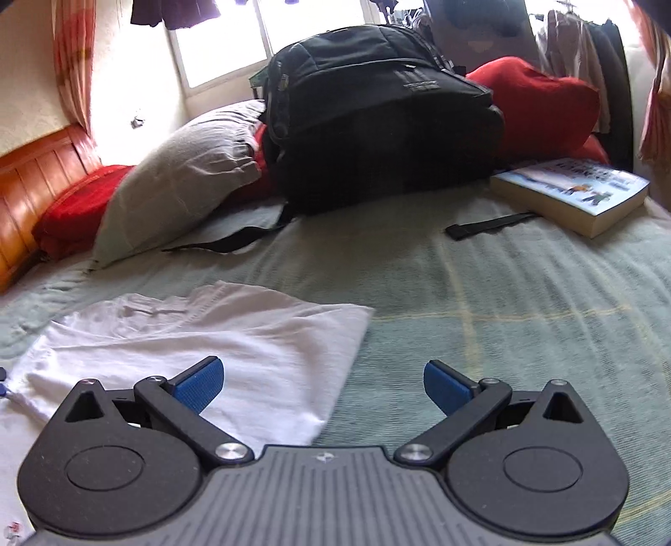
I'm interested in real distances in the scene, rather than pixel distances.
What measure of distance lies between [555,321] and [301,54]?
1.689 feet

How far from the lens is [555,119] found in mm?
417

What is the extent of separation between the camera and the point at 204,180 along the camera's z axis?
0.482 m

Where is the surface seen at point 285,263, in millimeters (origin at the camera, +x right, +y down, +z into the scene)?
(-42, -26, 338)

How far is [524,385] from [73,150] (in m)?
1.850

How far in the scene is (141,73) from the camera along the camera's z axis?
156.8cm

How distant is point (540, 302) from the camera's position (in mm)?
198

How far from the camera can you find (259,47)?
5.913ft

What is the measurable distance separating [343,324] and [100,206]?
0.856 m

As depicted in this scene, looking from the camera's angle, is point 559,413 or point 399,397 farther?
point 399,397

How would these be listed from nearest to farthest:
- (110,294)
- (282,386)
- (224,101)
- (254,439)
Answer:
(254,439) < (282,386) < (110,294) < (224,101)

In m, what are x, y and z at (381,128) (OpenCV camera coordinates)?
(0.066, -0.184, 0.325)

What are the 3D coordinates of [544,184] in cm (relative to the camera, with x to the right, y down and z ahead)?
(29.7, -14.0, 32.9)

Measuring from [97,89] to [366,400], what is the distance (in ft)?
7.168

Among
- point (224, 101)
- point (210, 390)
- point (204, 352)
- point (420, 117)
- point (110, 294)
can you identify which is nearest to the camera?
point (210, 390)

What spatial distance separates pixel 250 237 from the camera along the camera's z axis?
408 mm

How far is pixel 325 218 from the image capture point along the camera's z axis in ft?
1.386

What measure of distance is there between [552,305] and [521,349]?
0.194 feet

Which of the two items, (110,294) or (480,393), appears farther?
(110,294)

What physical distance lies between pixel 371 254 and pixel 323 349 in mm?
140

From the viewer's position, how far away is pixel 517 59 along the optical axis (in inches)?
18.45

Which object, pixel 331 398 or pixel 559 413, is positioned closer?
pixel 559 413

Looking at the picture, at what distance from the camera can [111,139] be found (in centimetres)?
144.2
